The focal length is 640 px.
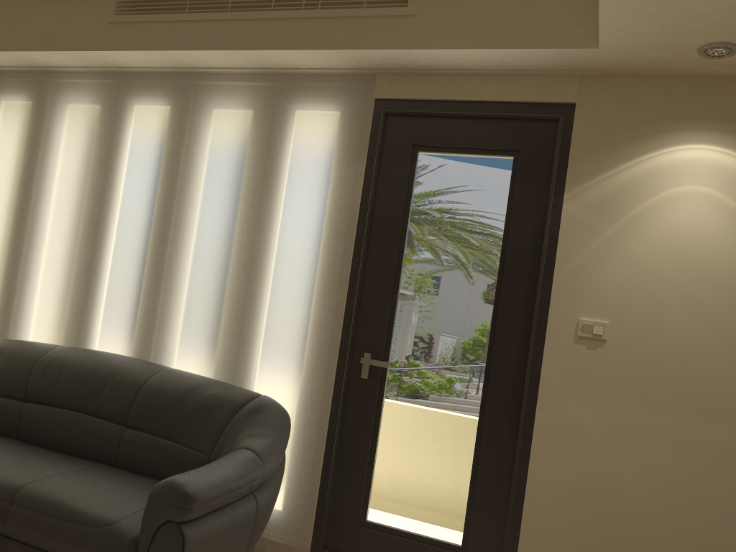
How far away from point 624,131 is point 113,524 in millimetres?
2733

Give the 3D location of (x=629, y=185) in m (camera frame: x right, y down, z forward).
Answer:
(1.18, -0.41, 2.89)

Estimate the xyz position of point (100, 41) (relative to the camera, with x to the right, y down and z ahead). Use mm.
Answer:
(-1524, -1336, 3628)

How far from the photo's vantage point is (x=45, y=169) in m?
4.06

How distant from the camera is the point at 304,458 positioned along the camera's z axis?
3.29 m

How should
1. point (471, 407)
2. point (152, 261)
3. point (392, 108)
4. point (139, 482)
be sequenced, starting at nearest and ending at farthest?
point (139, 482)
point (471, 407)
point (392, 108)
point (152, 261)

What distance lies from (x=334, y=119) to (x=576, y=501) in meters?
2.22

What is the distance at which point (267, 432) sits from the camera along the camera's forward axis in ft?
9.82

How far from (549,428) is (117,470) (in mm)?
2021

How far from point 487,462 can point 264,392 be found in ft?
3.97

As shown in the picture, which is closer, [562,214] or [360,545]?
[562,214]

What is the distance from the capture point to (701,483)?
269cm

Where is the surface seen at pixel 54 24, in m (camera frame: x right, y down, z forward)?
(-1.85, -1.49, 3.76)

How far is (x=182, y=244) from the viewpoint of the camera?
12.0 feet

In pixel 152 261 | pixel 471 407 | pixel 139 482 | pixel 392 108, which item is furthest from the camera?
pixel 152 261

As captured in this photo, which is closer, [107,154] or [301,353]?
[301,353]

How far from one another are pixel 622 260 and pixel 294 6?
2.16m

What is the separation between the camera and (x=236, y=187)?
357cm

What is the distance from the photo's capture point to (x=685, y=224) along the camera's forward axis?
2.80 metres

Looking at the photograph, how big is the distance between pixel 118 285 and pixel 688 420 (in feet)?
10.1

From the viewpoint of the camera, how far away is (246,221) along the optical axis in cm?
353

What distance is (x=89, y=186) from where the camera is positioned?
392cm

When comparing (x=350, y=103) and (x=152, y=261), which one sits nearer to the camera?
(x=350, y=103)
